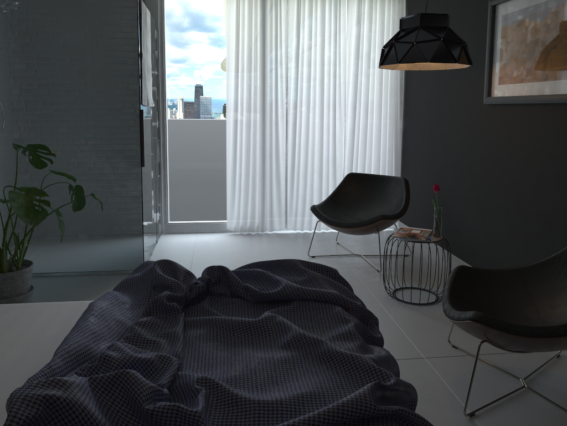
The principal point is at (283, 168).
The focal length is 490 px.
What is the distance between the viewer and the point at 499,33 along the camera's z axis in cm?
336

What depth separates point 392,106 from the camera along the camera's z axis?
5.08 m

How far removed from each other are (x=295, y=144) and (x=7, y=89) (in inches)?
103

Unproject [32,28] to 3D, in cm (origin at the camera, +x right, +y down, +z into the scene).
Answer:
(-180, -102, 352)

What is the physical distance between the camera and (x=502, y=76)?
10.9 ft

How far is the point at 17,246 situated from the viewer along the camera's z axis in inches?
123

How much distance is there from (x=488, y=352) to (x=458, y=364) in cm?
24

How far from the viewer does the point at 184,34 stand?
4.87 m

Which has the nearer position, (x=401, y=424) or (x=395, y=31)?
(x=401, y=424)

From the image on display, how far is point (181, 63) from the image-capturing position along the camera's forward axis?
490 centimetres

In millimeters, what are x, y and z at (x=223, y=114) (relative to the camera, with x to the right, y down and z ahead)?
(-616, -560, 5017)

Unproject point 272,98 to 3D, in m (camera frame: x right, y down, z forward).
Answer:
(-0.11, -0.72, 4.96)

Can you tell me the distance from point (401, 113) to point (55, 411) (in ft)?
15.0

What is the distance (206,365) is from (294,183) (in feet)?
12.0

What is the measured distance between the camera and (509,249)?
3.27 m

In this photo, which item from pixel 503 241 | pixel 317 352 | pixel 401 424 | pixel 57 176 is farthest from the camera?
pixel 57 176

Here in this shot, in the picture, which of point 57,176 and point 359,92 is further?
point 359,92

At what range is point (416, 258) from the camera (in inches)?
168

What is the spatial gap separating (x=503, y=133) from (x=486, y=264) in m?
0.96

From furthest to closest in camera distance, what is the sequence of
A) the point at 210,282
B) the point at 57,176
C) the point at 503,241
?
the point at 57,176 > the point at 503,241 > the point at 210,282

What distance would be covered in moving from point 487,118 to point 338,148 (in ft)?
5.99

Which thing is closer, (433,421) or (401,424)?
(401,424)

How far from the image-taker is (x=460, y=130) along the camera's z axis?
12.9ft
